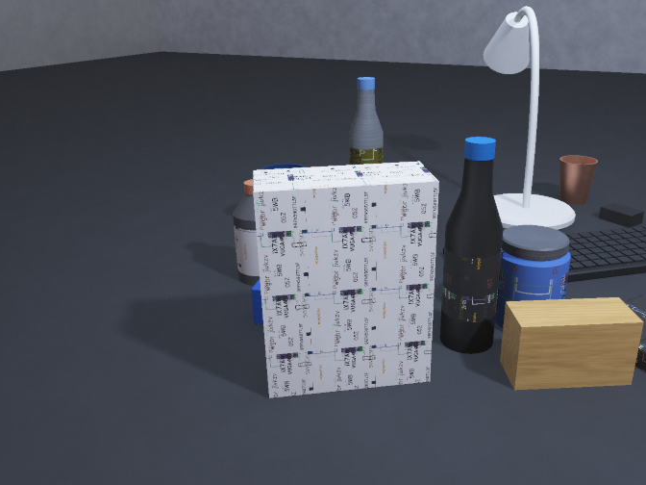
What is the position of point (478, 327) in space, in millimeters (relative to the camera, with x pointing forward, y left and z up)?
(648, -168, -92)

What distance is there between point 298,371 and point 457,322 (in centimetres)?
18.3

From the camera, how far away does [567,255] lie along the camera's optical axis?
66.7 cm

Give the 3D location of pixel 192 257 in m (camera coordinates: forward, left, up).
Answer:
(0.928, 0.197, -0.023)

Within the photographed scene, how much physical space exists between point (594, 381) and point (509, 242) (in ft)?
0.556

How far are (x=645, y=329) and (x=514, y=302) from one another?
0.166 meters

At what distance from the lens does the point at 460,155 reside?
144.1 centimetres

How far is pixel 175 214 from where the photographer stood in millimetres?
1111

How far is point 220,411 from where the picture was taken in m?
0.586

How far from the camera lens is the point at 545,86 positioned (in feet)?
7.883

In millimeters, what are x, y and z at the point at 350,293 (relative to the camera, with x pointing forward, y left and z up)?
(567, -26, -48)

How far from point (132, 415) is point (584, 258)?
0.623 metres

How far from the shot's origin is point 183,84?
266.0 centimetres

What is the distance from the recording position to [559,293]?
2.195ft

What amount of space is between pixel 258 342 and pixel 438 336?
0.209 metres

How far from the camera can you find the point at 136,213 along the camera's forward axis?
1.122 m

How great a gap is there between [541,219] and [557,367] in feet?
1.451

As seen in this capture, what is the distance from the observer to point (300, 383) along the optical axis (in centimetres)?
59.9
